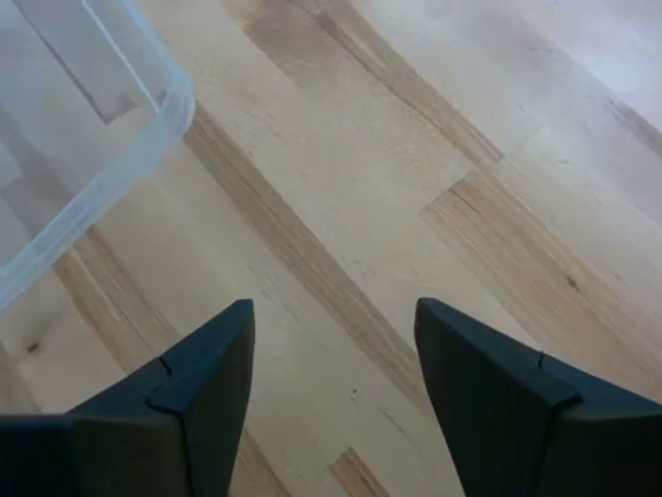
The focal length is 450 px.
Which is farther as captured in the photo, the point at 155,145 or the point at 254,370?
the point at 155,145

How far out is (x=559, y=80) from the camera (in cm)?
24.5

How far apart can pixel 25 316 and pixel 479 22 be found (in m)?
0.27

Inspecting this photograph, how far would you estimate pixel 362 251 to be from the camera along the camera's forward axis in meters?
0.20

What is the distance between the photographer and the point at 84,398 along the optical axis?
0.17 meters

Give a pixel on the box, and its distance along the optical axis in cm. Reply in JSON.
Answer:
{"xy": [31, 166], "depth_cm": 20.1}

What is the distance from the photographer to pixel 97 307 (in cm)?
18.4

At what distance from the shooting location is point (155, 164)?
208mm

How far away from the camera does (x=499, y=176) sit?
22.2 centimetres

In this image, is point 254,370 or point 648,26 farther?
point 648,26

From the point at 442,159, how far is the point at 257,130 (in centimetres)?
9.2

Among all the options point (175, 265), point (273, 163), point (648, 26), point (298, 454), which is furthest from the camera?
point (648, 26)

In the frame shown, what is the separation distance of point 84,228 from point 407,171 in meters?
0.15

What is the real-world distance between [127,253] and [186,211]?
0.03m

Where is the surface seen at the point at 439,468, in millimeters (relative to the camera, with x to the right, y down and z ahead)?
(42, 86, 176)

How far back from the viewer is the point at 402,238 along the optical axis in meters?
0.21

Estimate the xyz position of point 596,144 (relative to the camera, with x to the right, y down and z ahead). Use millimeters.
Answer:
(134, -53, 234)

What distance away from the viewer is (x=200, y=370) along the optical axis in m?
0.07
